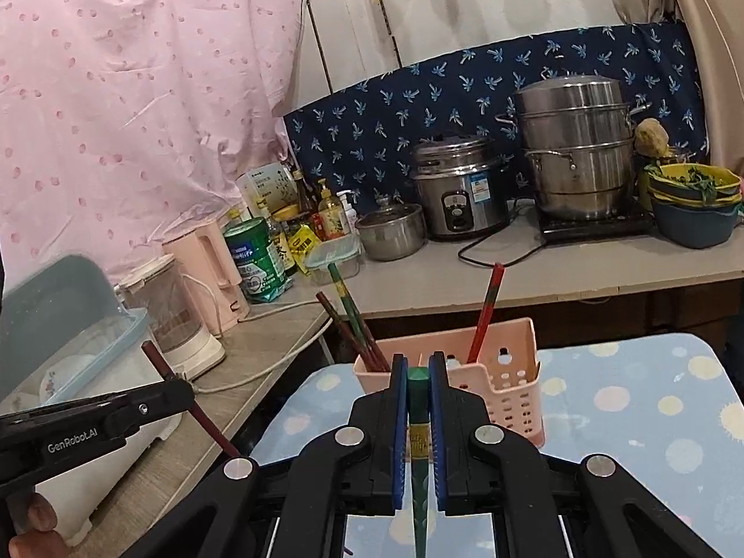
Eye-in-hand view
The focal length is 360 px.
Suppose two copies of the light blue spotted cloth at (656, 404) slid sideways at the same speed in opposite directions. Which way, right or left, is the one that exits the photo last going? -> left
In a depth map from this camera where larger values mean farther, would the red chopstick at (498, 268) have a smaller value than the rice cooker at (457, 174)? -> yes
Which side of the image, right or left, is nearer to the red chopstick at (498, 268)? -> right
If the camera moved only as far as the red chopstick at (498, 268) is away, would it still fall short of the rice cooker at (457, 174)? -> yes
